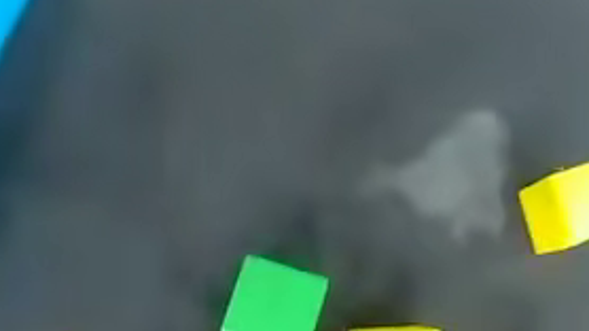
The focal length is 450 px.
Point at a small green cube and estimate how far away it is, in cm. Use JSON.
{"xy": [276, 304], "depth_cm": 14.2}
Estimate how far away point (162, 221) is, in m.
0.18
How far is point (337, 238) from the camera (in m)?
0.17
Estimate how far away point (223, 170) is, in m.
0.18
